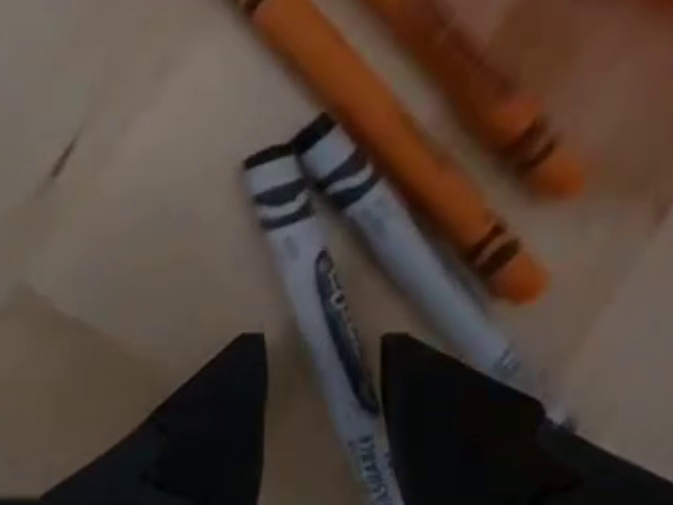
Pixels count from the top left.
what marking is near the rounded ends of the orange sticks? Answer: there are dark bands going around them.
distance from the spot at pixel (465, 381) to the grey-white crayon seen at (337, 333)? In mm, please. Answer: It comes to 26 millimetres.
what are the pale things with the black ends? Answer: they look like white-wrapped crayons or markers.
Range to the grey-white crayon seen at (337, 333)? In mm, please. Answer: Maybe 106 millimetres.
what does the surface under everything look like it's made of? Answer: light wood, maybe wood laminate
